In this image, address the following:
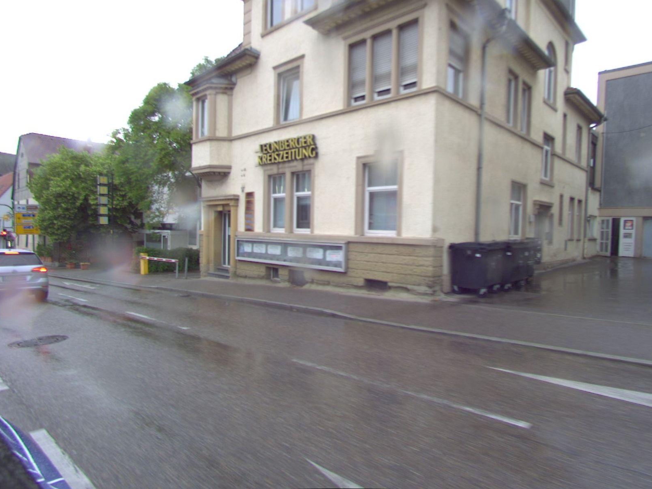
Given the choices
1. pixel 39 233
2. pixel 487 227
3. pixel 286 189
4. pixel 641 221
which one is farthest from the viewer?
pixel 39 233

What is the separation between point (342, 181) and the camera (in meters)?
11.5

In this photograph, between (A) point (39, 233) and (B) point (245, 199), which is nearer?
(B) point (245, 199)

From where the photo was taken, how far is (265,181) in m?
14.1

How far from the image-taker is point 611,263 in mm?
21497

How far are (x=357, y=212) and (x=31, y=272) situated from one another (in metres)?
8.75

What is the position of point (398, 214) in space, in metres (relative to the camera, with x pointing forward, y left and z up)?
(10.68, -1.93, 0.76)

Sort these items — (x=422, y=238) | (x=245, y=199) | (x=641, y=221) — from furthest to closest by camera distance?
(x=641, y=221)
(x=245, y=199)
(x=422, y=238)

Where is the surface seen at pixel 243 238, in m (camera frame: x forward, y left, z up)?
(14.81, 2.96, 0.20)

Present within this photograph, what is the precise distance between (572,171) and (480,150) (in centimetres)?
974

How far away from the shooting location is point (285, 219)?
527 inches

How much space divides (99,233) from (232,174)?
24.8 meters

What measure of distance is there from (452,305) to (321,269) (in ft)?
13.2

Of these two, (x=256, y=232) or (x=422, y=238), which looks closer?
(x=422, y=238)

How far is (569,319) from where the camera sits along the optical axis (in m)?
7.00

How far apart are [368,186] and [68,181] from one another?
102ft

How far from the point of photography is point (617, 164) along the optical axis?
21474 mm

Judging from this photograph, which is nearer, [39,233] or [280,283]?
[280,283]

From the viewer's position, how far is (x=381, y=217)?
11.1 meters

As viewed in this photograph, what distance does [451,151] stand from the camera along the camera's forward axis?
32.9ft

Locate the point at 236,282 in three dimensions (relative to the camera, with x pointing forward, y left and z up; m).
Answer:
(14.76, 3.20, -1.33)

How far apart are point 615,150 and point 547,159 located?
8.98 m

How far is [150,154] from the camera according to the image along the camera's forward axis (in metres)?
21.2
